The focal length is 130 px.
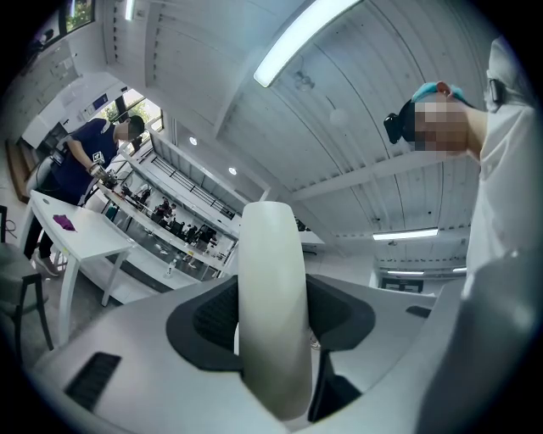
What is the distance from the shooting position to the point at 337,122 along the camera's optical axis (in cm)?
101.1

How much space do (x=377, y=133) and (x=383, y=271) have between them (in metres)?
5.228

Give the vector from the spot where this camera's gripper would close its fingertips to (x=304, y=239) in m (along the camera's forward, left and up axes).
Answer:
(4.332, -1.215, -0.844)

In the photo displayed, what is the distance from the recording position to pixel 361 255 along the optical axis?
3626 mm

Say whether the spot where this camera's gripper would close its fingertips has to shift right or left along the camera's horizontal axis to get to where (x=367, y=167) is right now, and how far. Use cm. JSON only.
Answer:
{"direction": "right", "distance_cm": 119.5}

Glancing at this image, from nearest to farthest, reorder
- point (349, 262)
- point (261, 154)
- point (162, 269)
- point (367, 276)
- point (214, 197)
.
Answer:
point (162, 269), point (214, 197), point (261, 154), point (367, 276), point (349, 262)

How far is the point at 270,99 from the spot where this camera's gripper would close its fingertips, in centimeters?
190.9

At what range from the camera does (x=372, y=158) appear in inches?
54.12

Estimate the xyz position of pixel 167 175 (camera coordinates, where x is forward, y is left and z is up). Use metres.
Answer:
(5.760, 5.558, 2.145)

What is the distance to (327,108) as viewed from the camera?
1.146 meters

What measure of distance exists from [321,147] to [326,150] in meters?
0.087

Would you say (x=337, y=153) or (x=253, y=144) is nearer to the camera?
(x=337, y=153)

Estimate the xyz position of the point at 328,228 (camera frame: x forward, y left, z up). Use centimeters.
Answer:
(342.0, -166.0, -39.8)

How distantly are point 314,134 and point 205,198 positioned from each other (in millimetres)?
6900

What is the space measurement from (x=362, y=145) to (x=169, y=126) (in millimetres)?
8072

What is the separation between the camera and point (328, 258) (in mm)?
4421

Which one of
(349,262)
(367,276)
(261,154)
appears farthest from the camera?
(349,262)

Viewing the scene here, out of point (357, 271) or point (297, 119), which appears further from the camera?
point (357, 271)

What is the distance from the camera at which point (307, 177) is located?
87.35 inches

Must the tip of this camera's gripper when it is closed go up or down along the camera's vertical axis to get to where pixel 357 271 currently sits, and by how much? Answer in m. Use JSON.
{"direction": "down", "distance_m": 1.785}

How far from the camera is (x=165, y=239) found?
107.0cm

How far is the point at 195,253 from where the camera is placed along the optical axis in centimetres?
121.1

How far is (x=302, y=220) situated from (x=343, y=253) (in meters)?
2.101

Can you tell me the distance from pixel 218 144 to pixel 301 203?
216.0 cm

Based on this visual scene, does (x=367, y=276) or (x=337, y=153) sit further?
(x=367, y=276)

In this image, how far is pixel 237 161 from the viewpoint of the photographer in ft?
7.309

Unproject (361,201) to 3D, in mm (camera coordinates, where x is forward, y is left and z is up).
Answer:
(2068, -1674, 240)
